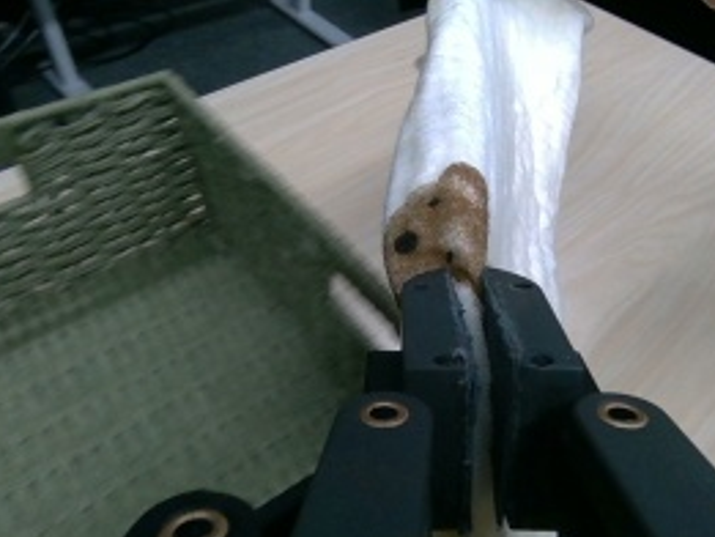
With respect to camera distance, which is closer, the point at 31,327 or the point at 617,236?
the point at 31,327

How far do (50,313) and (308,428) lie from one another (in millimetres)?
172

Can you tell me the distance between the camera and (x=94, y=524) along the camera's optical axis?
0.29 metres

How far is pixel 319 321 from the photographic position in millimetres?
318

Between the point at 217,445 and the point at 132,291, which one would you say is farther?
the point at 132,291

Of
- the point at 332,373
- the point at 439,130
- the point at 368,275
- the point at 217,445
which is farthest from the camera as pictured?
the point at 332,373

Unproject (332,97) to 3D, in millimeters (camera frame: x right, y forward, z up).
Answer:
(-21, 537, 152)

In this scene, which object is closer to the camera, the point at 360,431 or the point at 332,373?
the point at 360,431

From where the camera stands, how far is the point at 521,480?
8.1cm

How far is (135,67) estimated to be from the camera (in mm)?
1806

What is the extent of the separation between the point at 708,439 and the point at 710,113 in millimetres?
360

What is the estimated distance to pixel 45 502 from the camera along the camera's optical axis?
0.29 m

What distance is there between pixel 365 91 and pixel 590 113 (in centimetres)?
20.8

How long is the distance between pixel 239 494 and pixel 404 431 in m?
0.25

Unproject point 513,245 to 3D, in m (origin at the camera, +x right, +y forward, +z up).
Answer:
(0.044, 0.165, 0.007)

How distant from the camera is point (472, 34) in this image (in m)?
0.18

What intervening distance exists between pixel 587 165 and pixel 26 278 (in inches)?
16.31

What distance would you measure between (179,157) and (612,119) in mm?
383

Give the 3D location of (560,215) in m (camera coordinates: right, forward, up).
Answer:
(0.155, 0.443, 0.041)

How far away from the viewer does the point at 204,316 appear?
365 millimetres

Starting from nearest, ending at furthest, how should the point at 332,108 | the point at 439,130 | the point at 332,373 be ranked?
the point at 439,130 → the point at 332,373 → the point at 332,108

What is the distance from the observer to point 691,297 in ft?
1.29

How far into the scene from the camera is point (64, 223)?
358mm
